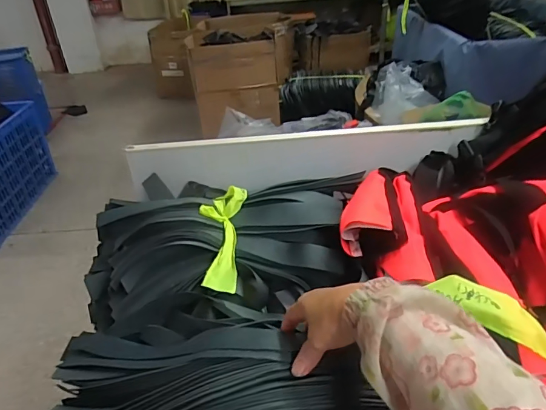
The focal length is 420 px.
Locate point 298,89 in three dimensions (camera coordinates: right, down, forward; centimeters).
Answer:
(15.8, -72.8, 265.1)

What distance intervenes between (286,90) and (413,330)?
2473 mm

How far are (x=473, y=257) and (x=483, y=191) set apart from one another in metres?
0.117

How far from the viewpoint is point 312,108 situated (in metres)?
2.629

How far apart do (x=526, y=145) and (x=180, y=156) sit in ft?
1.879

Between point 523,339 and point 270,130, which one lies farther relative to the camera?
point 270,130

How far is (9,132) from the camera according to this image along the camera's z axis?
2089 mm

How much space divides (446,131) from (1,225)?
2.073m

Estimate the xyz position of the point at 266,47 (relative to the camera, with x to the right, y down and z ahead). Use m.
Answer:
(-0.038, -0.852, 2.270)

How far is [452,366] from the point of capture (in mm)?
288

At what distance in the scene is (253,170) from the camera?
0.829 m

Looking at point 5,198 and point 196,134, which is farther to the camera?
point 196,134

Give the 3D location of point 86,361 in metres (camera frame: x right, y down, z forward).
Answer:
(-0.231, 0.193, 0.508)

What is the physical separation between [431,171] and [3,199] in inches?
81.01

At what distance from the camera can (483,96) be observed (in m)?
1.875

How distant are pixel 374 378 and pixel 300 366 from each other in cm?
12.2

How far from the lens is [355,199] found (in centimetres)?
65.4

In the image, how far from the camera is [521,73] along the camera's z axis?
1.844m

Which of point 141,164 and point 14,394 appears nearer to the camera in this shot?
point 141,164

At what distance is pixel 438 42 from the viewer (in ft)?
7.378

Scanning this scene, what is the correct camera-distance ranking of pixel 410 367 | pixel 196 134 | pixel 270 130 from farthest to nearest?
pixel 196 134 > pixel 270 130 > pixel 410 367

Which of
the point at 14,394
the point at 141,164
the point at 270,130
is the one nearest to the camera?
the point at 141,164

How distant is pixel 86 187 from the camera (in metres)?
2.351
